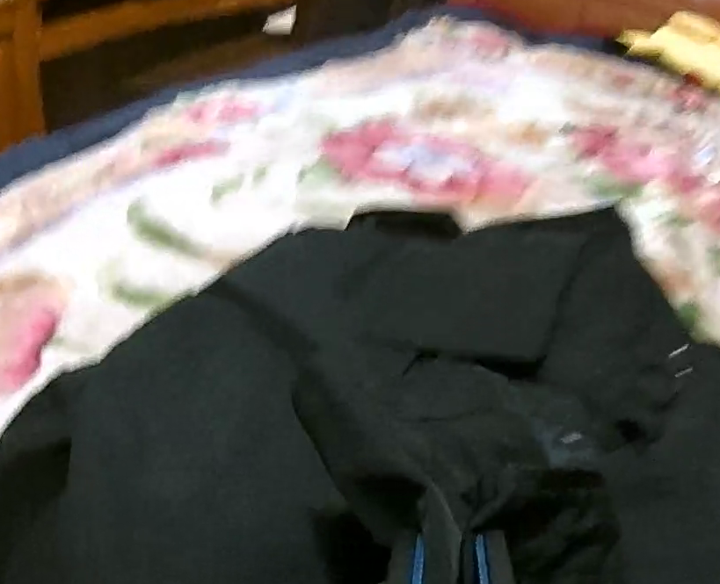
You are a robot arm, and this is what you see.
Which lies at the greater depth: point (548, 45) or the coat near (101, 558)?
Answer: point (548, 45)
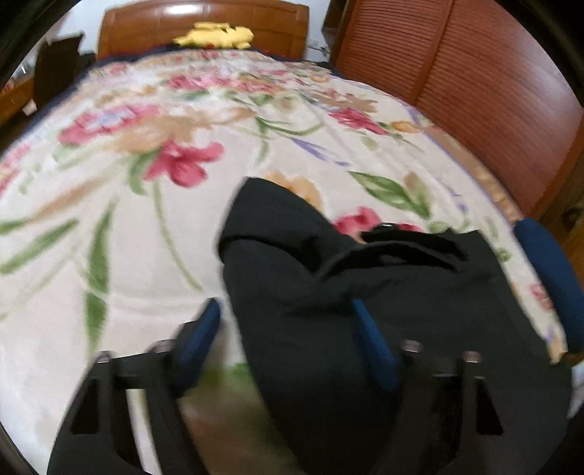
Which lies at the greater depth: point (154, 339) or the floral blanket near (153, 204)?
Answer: the floral blanket near (153, 204)
